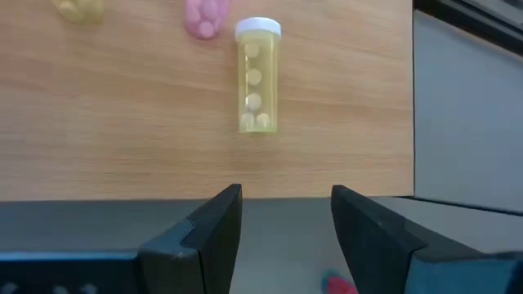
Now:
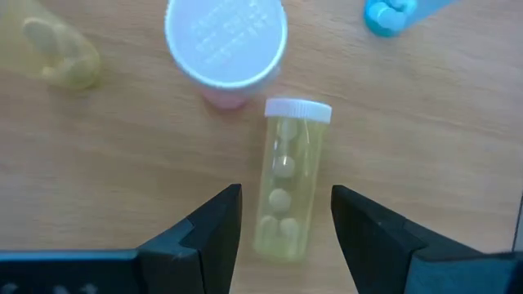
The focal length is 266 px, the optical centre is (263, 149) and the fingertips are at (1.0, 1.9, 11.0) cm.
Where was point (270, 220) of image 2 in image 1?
[249, 116]
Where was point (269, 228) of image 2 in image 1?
[248, 121]
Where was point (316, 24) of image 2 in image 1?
out of view
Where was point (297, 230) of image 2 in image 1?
[269, 120]
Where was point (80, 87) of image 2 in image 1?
[88, 23]
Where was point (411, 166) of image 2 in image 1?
[339, 78]
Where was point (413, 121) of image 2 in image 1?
[336, 47]
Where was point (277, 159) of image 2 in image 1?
[249, 71]
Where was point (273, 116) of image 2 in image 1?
[241, 36]
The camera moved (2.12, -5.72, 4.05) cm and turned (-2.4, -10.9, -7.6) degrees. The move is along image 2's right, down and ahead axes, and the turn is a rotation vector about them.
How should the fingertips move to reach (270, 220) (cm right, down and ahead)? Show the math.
In image 1: (249, 116)
Lens distortion: small
With the camera's turn undone = (249, 116) rotated by (2.4, 10.9, 7.6) degrees = (305, 106)
Disparity in y = 106 - 220 = -114 px
Pixels from centre = 106 - 149 = -43 px
Depth = (focal length * move down - pixels from centre * move ahead) / disparity = (266 * (-5.72) - (-43) * 4.05) / (-114) = (-1521.52 - (-174.15)) / (-114) = -1347.37 / (-114) = 11.8 cm
Right of the camera = (x - centre x) * depth / focal length = (270 - 263) * 11.8 / 266 = 0.3 cm
Down from the camera = (y - centre y) * depth / focal length = (220 - 149) * 11.8 / 266 = 3.1 cm
Offset = (right, down, depth) - fingertips = (0.3, 3.1, 11.8) - (1.0, 1.9, 11.0) = (-0.7, 1.2, 0.8) cm
Between the fingers? maybe
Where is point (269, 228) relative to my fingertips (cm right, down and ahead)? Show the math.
In image 1: (248, 121)
Lens distortion: small
With the camera's turn undone = (248, 121) rotated by (2.4, 10.9, 7.6) degrees = (303, 111)
Disparity in y = 111 - 228 = -117 px
Pixels from centre = 111 - 149 = -38 px
Depth = (focal length * move down - pixels from centre * move ahead) / disparity = (266 * (-5.72) - (-38) * 4.05) / (-117) = (-1521.52 - (-153.9)) / (-117) = -1367.62 / (-117) = 11.7 cm
Right of the camera = (x - centre x) * depth / focal length = (269 - 263) * 11.7 / 266 = 0.3 cm
Down from the camera = (y - centre y) * depth / focal length = (228 - 149) * 11.7 / 266 = 3.5 cm
Offset = (right, down, depth) - fingertips = (0.3, 3.5, 11.7) - (1.0, 1.9, 11.0) = (-0.7, 1.6, 0.7) cm
Between the fingers? maybe
